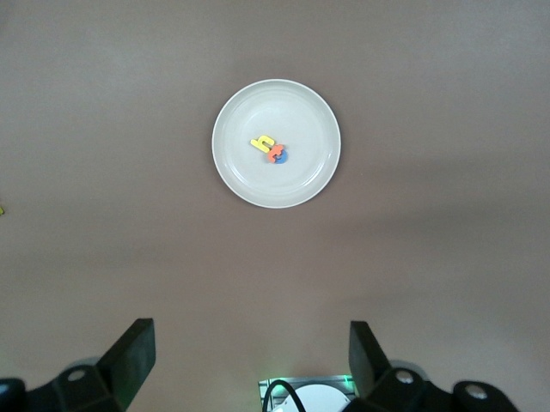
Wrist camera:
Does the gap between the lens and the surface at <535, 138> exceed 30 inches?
no
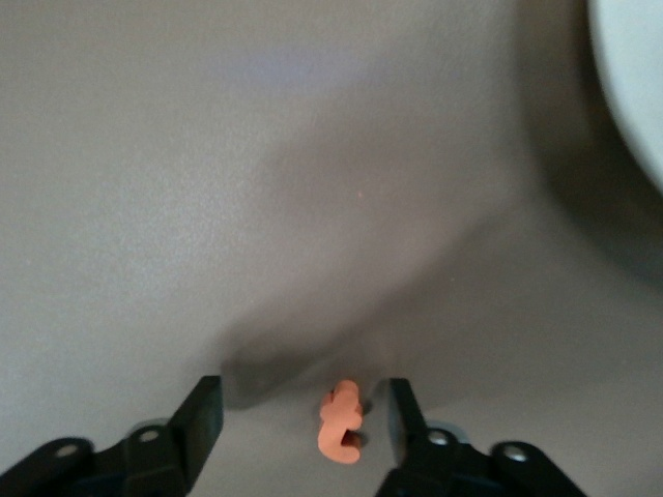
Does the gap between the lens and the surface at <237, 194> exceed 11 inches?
no
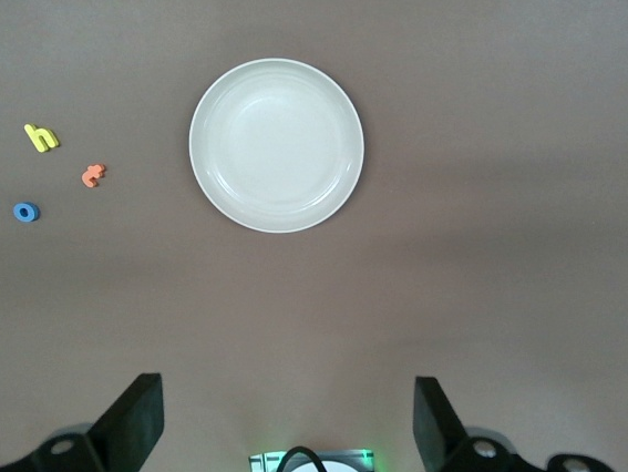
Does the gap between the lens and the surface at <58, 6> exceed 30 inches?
no
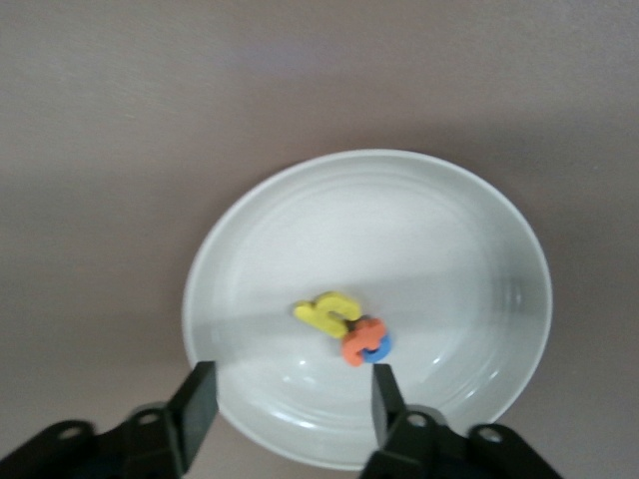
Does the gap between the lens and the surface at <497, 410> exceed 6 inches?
yes
